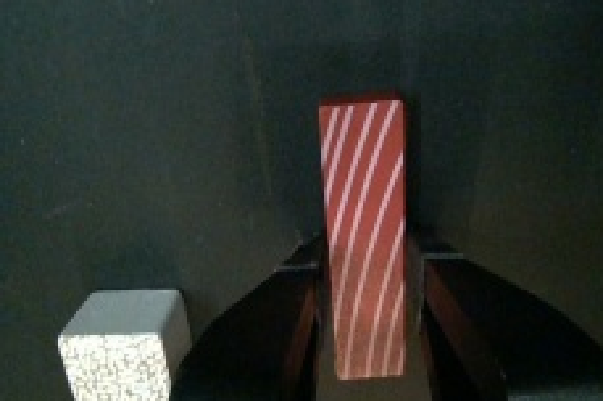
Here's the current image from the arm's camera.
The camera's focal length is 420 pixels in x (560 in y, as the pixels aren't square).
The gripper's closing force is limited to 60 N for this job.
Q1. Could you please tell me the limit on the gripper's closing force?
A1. The closing force is limited to 60 N.

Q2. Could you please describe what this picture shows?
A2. A red block with pale diagonal stripes sits between two dark gripper fingers, with a white speckled block off to the lower left on a dark surface.

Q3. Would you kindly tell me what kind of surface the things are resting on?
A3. They are resting on a plain, dark surface.

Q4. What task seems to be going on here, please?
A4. Gripping a block

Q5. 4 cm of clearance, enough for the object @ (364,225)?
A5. Yes.

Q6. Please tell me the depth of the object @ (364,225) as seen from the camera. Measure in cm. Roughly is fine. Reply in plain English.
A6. Close to 13 cm.

